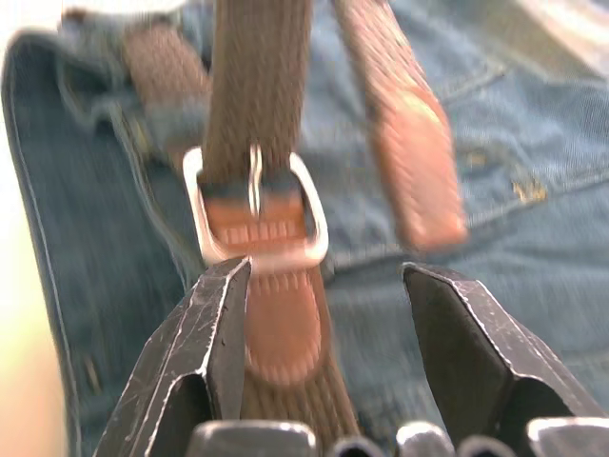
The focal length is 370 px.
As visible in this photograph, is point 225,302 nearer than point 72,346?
Yes

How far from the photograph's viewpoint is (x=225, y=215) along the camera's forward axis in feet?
0.405

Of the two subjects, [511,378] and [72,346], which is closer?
[511,378]

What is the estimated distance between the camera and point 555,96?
0.238m

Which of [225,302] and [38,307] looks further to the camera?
[38,307]

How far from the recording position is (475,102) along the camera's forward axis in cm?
22.6

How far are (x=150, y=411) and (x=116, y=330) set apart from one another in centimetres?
9.7

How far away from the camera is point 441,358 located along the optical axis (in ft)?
0.260

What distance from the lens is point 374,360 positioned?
0.133 m

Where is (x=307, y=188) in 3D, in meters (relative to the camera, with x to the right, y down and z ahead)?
(0.001, -0.014, 0.135)

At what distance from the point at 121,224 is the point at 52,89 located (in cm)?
8.7

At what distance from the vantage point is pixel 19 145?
17.0 centimetres

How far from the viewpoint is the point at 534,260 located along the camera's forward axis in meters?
0.170

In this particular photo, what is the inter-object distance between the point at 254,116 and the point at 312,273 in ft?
0.176

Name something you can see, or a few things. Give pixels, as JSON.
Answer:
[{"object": "silver buckle", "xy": [255, 205]}]

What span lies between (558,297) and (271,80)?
151 millimetres

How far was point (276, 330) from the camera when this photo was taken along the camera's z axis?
4.43 inches

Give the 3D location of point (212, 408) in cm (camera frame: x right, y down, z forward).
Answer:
(-1.5, 2.9, 6.0)
